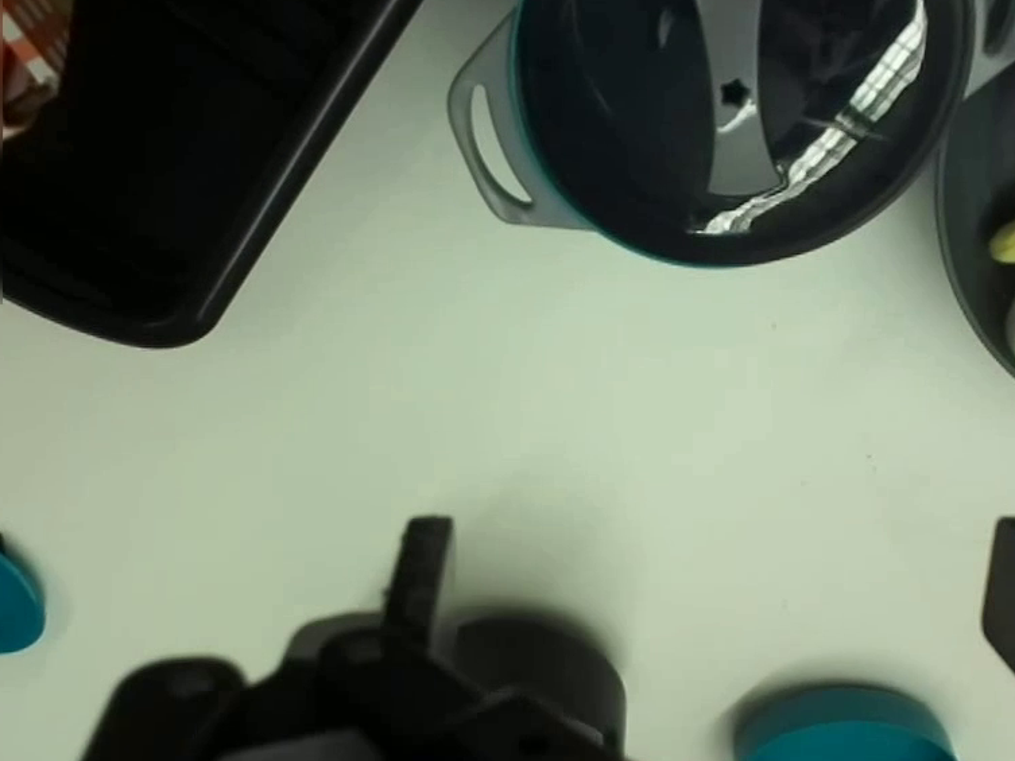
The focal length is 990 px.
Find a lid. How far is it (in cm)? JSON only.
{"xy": [622, 97], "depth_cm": 25.7}
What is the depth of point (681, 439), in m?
0.43
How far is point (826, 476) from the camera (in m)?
0.44
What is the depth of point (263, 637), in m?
0.54
